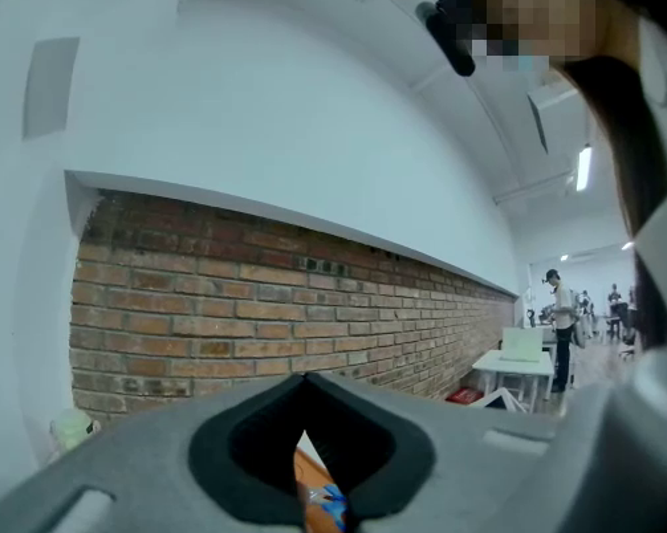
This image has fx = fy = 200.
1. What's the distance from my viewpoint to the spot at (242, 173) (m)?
0.46 m.
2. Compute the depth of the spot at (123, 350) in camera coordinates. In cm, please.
32 cm.
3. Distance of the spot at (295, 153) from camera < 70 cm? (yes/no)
Yes.
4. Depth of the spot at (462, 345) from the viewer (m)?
1.47 m.
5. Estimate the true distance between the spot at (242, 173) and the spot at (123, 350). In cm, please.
57 cm.
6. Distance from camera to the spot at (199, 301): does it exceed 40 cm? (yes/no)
Yes.
